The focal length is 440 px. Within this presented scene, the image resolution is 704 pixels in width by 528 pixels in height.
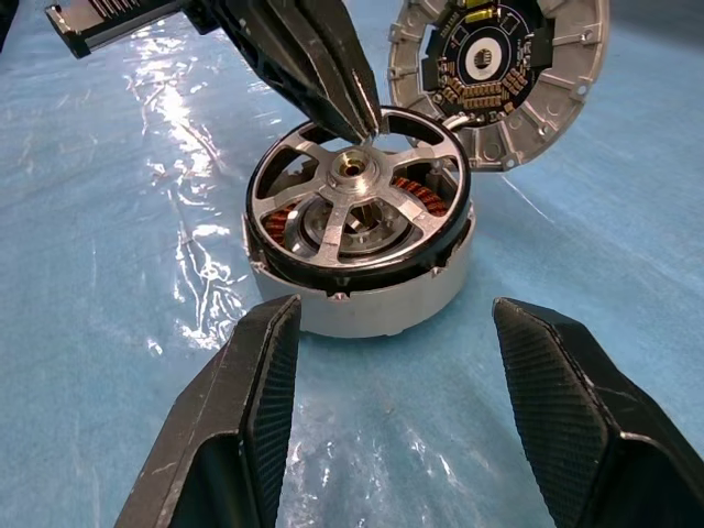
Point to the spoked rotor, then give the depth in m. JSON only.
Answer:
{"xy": [354, 167], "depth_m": 0.161}

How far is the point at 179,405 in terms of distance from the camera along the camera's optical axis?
6.6 cm

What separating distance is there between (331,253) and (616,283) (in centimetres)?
12.0

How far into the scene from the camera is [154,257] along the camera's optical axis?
214mm

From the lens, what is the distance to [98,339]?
0.591 ft

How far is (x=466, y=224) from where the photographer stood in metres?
0.16

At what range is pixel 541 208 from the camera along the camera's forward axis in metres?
0.22

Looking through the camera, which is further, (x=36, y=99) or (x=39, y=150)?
(x=36, y=99)

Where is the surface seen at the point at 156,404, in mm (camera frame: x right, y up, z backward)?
(-69, -51, -155)

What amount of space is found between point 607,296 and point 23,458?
22.1 cm

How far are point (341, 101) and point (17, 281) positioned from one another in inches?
7.39

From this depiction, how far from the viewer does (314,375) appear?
0.16 metres

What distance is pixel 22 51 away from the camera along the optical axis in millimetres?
500

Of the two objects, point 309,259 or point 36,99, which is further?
point 36,99

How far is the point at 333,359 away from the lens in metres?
0.16

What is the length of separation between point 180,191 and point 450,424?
201 millimetres

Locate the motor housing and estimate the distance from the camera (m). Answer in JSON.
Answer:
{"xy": [363, 307], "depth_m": 0.148}

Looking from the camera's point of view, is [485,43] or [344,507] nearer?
[344,507]

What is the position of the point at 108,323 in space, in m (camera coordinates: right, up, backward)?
(-0.103, -0.026, -0.186)
